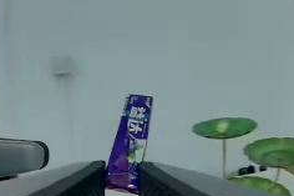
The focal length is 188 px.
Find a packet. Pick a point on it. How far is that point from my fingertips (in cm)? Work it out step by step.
Where the fingertips would meet: pixel (111, 160), depth ~ 10.7 cm
Packet: pixel (130, 141), depth ~ 12.0 cm
Forward = object depth - fingertip depth = 12.0 - 10.7 = 1.3 cm
Right of the fingertips ~ 1.1 cm
Down from the fingertips ~ -0.7 cm
Straight-line distance = sqrt(forward**2 + right**2 + down**2) = sqrt(1.3**2 + 1.1**2 + (-0.7)**2) = 1.8 cm
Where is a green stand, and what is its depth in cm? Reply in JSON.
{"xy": [259, 154], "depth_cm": 43.7}
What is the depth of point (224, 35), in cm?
79.4
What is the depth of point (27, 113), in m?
0.813
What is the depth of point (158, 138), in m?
0.798
